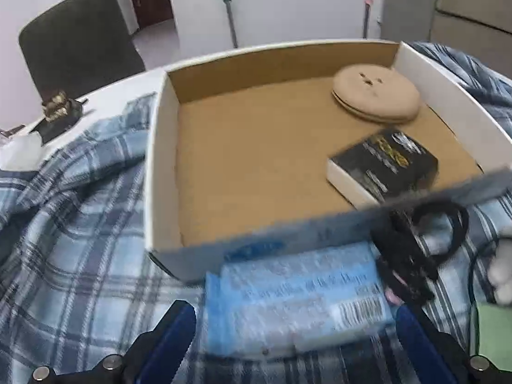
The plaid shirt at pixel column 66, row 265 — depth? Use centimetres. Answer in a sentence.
The plaid shirt at pixel column 66, row 265 lies at roughly 15.0 centimetres from the camera.

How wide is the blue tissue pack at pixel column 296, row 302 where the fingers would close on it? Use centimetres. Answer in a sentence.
Measured across, the blue tissue pack at pixel column 296, row 302 comes to 4.4 centimetres.

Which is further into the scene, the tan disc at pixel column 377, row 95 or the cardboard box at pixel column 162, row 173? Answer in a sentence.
Between the tan disc at pixel column 377, row 95 and the cardboard box at pixel column 162, row 173, the one lying at greater depth is the tan disc.

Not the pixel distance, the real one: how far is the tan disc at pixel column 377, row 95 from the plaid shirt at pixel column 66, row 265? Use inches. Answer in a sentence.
Going straight from the tan disc at pixel column 377, row 95 to the plaid shirt at pixel column 66, row 265 covers 11.0 inches.

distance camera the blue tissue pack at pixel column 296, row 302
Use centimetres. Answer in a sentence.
From the lens, the blue tissue pack at pixel column 296, row 302 is about 11.8 centimetres away.

